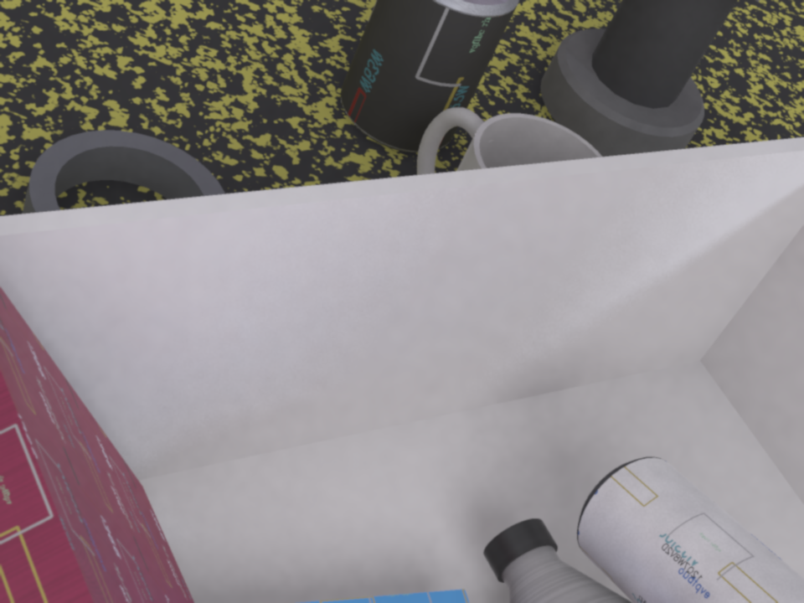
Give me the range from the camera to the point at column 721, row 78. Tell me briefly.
1016 mm.
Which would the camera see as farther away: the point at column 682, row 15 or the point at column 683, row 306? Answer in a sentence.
The point at column 682, row 15, it's more distant.
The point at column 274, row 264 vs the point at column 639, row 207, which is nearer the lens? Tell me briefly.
Closer: the point at column 274, row 264
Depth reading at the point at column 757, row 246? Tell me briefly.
709 mm or so.
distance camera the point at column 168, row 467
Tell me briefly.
About 609 mm.
